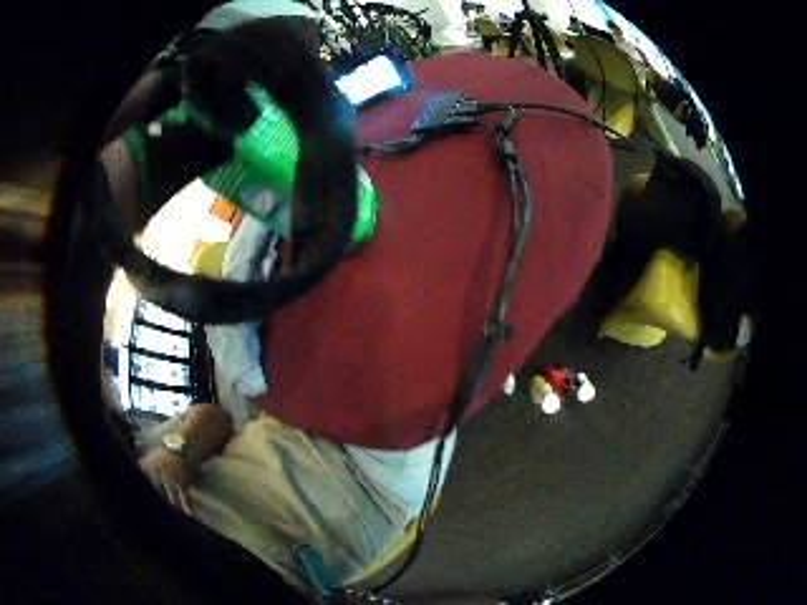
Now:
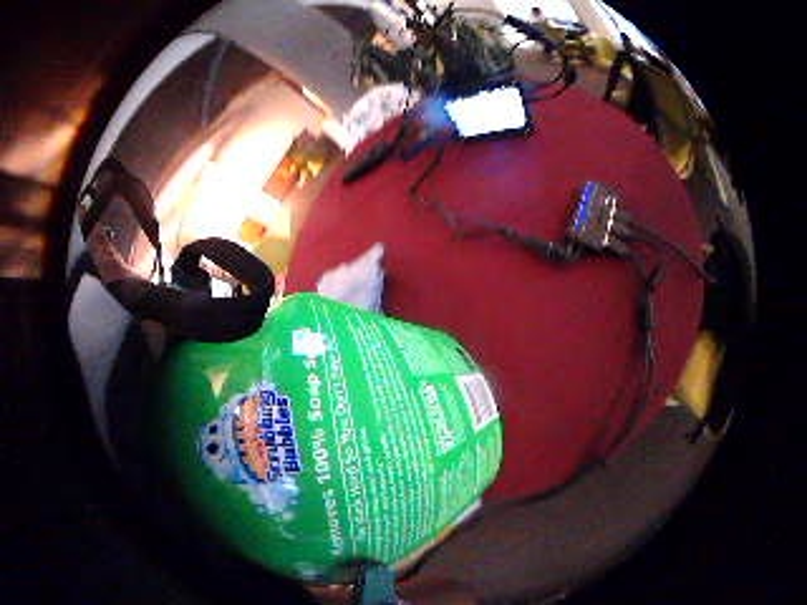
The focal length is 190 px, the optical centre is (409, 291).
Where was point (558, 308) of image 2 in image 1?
[406, 180]
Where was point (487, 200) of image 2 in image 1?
[361, 139]
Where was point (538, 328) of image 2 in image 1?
[388, 201]
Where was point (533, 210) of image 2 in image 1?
[393, 131]
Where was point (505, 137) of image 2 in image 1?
[387, 98]
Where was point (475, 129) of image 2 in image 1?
[360, 97]
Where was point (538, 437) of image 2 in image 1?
[402, 304]
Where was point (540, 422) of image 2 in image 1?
[400, 284]
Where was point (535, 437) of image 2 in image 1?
[399, 305]
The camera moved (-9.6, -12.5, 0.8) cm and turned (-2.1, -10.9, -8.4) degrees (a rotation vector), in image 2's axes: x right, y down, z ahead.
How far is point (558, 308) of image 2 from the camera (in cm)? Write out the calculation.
Match in image 1: (406, 180)
Lens distortion: too large to triangulate
Depth ≈ 14.9 cm
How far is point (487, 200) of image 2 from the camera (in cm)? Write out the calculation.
Match in image 1: (361, 139)
Lens distortion: too large to triangulate
Depth ≈ 22.4 cm
